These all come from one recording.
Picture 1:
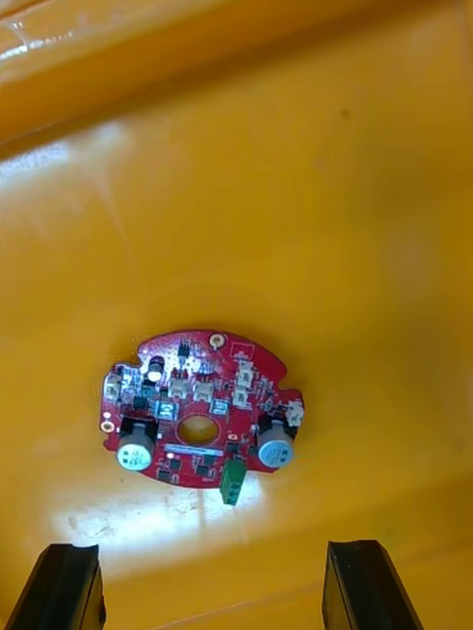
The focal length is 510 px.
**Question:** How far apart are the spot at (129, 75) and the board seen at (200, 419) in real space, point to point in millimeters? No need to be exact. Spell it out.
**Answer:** One hundred forty-seven millimetres.

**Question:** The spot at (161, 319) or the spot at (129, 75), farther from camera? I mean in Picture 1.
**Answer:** The spot at (161, 319).

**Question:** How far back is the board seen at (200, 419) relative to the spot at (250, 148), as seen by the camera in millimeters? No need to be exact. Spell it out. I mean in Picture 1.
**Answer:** Thirty-two millimetres.

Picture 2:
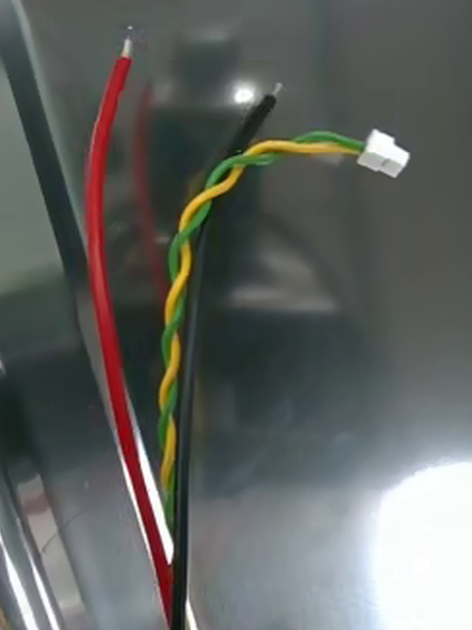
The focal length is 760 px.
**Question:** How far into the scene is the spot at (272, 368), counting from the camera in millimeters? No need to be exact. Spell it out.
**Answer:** One hundred thirty-eight millimetres.

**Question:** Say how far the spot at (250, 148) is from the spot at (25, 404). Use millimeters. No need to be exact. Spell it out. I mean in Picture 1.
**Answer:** One hundred fifty-six millimetres.

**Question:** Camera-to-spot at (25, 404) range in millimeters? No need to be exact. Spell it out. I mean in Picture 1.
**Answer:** Two hundred thirty-five millimetres.

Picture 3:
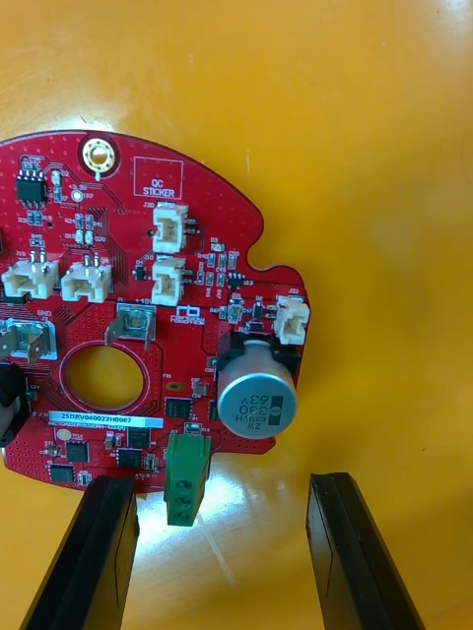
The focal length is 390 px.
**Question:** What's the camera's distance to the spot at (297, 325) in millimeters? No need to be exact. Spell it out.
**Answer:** Seventy-nine millimetres.

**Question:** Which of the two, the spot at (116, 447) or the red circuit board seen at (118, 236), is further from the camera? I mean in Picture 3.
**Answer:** The spot at (116, 447).

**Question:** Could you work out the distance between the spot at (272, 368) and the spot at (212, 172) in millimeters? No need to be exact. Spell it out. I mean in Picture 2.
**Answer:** Thirty-six millimetres.

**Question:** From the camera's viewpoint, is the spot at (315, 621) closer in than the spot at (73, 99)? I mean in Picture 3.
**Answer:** No.

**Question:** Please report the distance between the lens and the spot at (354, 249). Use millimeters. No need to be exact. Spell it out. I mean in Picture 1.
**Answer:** Two hundred twenty-one millimetres.

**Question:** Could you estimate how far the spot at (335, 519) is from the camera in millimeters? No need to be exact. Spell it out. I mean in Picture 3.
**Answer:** Eighty-six millimetres.

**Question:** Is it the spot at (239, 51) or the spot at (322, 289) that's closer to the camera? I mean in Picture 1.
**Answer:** The spot at (239, 51).

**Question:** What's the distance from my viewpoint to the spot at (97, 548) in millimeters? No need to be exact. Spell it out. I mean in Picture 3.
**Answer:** Seventy-seven millimetres.

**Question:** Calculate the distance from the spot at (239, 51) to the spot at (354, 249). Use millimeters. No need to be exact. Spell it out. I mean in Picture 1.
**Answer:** Ninety-two millimetres.

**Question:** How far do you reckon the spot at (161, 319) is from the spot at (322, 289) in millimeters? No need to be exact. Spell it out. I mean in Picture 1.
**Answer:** Seventy-three millimetres.

